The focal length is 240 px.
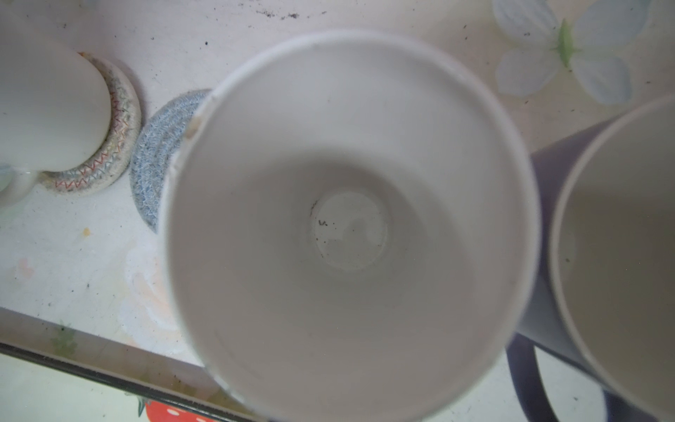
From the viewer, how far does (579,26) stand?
163 mm

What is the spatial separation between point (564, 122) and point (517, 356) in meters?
0.149

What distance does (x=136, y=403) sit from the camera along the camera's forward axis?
0.174 metres

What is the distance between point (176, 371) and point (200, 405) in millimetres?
35

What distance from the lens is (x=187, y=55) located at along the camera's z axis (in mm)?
184

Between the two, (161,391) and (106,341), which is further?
(106,341)

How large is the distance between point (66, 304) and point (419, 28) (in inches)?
13.06

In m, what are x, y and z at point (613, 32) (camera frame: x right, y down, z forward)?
(0.191, -0.122, 0.161)

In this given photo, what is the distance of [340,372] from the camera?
0.215 feet

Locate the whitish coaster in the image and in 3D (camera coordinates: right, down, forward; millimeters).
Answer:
(106, 160), at (-170, -45, 179)

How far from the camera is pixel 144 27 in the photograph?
0.187 meters

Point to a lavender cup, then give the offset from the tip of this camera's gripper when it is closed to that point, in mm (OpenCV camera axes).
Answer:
(610,260), offset (149, -32, 30)

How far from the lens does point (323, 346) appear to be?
7.5 cm

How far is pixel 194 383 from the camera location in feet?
0.571

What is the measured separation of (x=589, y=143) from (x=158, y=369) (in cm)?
26.1

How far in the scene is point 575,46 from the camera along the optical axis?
0.163m

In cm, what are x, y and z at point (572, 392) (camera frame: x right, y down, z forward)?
(16.0, 10.4, 15.6)

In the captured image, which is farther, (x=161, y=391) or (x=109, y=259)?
(x=109, y=259)
